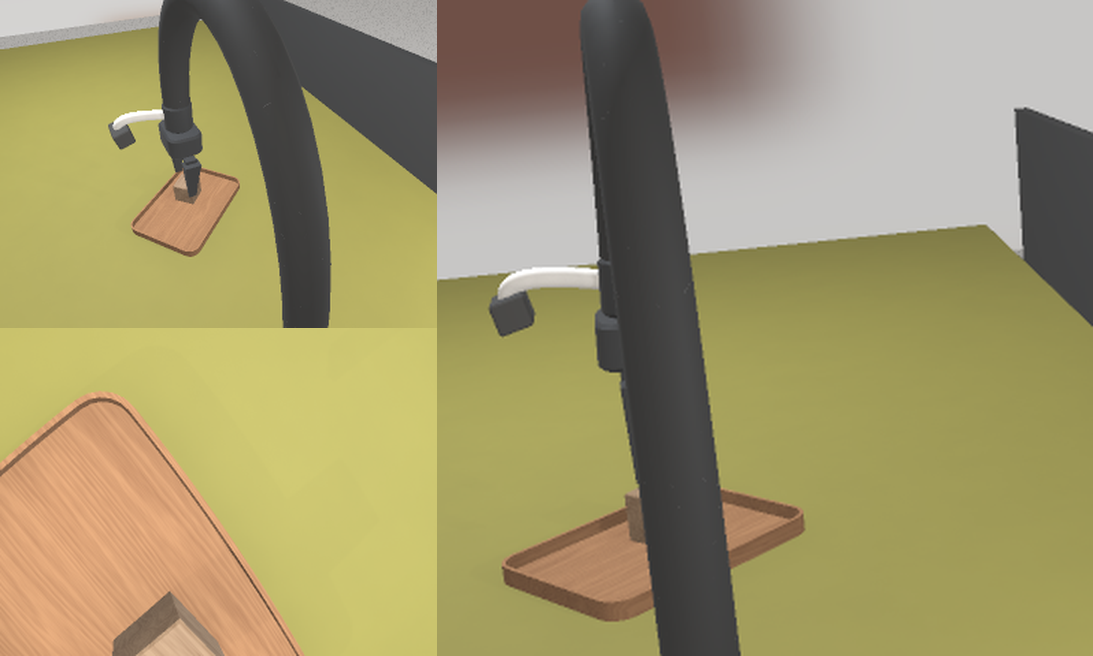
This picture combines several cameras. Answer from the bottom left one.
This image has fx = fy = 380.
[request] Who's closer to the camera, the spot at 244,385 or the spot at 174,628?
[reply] The spot at 174,628
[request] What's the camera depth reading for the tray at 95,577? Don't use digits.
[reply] Seven inches
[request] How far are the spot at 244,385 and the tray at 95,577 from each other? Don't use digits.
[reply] Five inches
